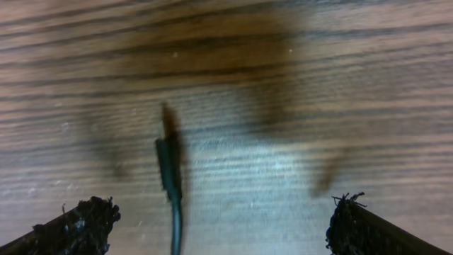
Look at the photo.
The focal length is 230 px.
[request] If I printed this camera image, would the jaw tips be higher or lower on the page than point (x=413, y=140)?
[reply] Lower
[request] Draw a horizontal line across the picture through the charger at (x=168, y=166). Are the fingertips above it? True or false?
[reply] False
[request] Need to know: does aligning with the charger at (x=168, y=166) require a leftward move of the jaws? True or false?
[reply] True
